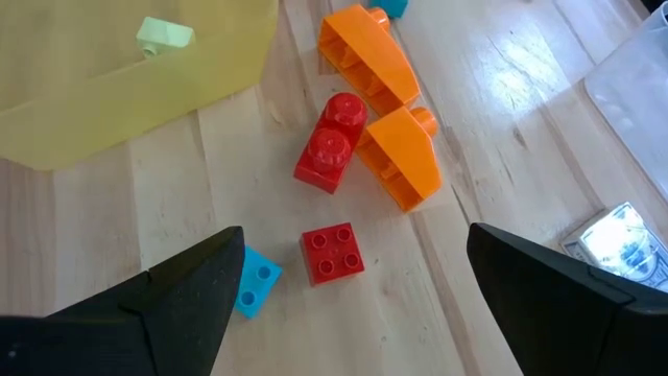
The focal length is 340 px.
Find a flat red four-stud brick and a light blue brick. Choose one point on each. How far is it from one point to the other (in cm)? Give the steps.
Flat red four-stud brick: at (333, 252), depth ≈ 20.7 cm
Light blue brick: at (254, 282), depth ≈ 19.1 cm
Difference in the image plane ≈ 4.7 cm
Depth difference = 20.7 - 19.1 = 1.6 cm
Total distance = √(difference in the image plane² + depth difference²) = √(4.7² + 1.6²) = 5.0 cm
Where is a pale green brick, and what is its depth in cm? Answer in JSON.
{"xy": [163, 33], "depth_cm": 22.6}
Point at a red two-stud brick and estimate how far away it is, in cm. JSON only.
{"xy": [329, 143], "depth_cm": 21.5}
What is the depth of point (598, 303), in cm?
6.2
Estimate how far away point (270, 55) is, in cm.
27.8
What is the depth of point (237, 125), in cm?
24.9
